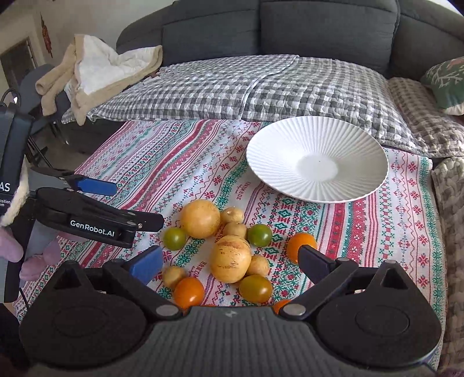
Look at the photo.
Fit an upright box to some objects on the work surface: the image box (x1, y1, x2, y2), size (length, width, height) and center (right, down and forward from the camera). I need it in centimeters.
green tomato: [239, 275, 273, 304]; [3.0, 2.4, 2.1]; [2.3, 9.9, 19.1] cm
yellow potato: [210, 235, 251, 283]; [4.1, 3.4, 4.3]; [0.1, 7.6, 20.4] cm
yellow potato: [246, 255, 270, 277]; [2.1, 1.9, 1.7]; [2.8, 8.2, 21.0] cm
green tomato: [162, 227, 187, 251]; [2.6, 2.2, 2.2]; [-6.9, 6.3, 25.1] cm
yellow potato: [180, 199, 221, 239]; [4.9, 3.5, 3.1]; [-3.7, 4.0, 25.9] cm
yellow potato: [221, 207, 244, 224]; [2.6, 1.7, 1.5]; [0.2, 3.6, 26.5] cm

